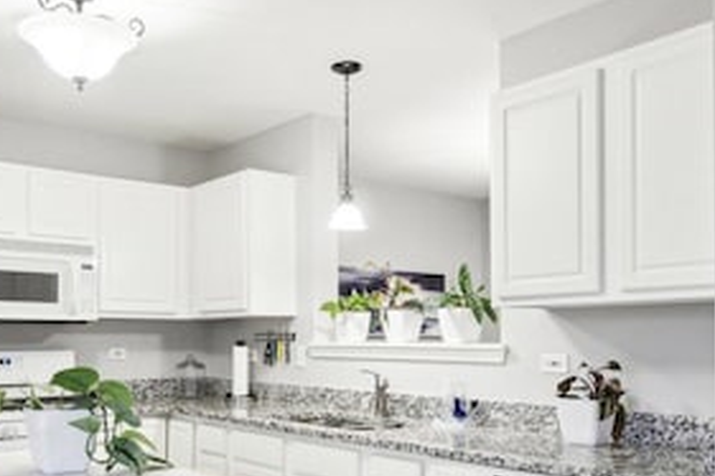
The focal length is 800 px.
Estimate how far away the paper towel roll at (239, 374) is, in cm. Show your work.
Opposite edges: (241, 340), (239, 401)
True span ≈ 34.8 cm
Span in pixels = √((241 − 239)² + (401 − 340)²) = 61 px
Distance = focal length × true span ÷ span in pixels = 800 × 34.8 ÷ 61 = 456.4 cm
